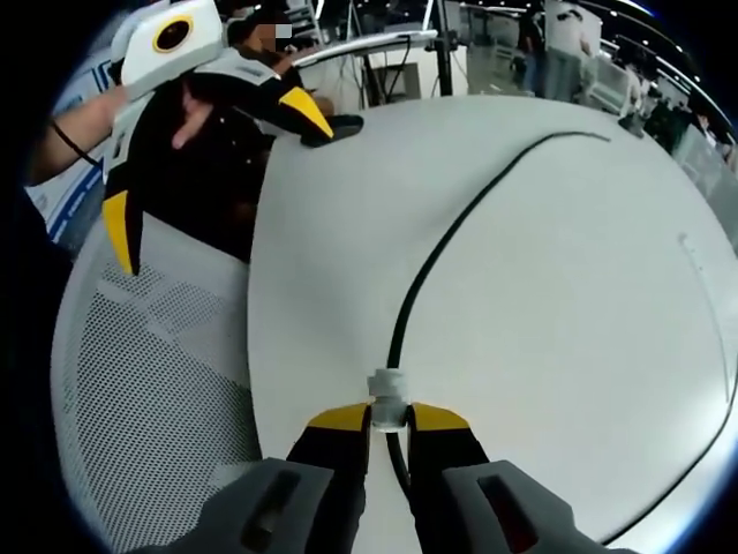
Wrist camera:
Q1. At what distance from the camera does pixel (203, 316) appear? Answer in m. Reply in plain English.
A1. The camera sees pixel (203, 316) at a depth of 0.189 meters.

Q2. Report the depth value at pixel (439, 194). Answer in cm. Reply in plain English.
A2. Seen from the camera, pixel (439, 194) lies at a depth of 22.3 centimeters.

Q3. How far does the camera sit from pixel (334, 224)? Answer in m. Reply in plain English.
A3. The estimated depth of pixel (334, 224) from the camera is 0.225 meters.

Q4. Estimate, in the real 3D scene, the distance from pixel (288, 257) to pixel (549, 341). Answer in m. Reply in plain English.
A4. Going straight from pixel (288, 257) to pixel (549, 341) covers 0.228 meters.

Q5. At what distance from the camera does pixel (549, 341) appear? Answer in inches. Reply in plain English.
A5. Pixel (549, 341) sits 5.5 inches from the camera.

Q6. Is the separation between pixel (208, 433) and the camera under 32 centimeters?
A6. yes

